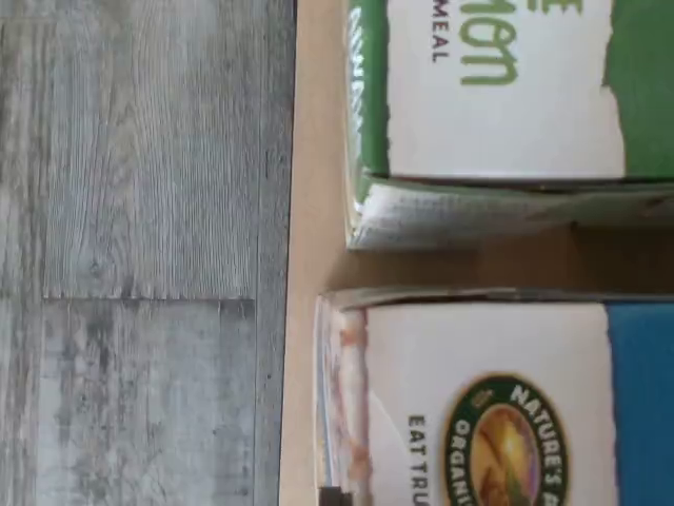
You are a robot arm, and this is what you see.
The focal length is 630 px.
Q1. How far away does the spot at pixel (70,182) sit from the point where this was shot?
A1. approximately 399mm

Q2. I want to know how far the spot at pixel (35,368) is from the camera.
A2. approximately 393mm

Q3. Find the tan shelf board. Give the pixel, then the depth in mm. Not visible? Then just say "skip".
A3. (306,211), 315mm

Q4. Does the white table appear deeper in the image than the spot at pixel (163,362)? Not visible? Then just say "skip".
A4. skip

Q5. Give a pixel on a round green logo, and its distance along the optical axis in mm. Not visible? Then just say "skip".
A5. (504,444), 107mm

